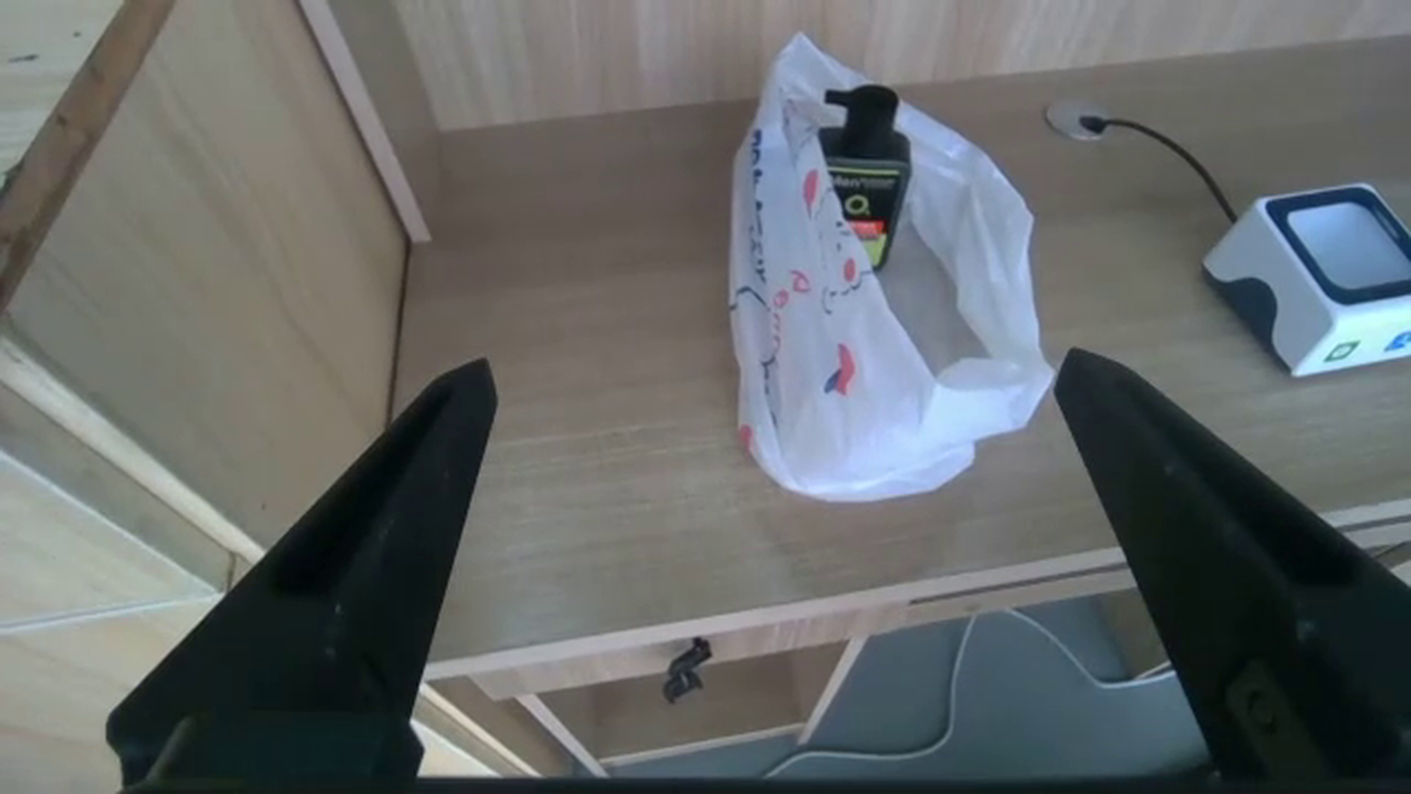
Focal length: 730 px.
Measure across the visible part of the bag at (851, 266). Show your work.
Real size: about 20.7 cm
Opposite edges: (729, 277), (1026, 251)
Apparent size = sqrt((1026 - 729)^2 + (277 - 251)^2) = 298 px
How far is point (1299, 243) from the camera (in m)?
0.481
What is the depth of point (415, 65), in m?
0.587
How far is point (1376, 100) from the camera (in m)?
0.691
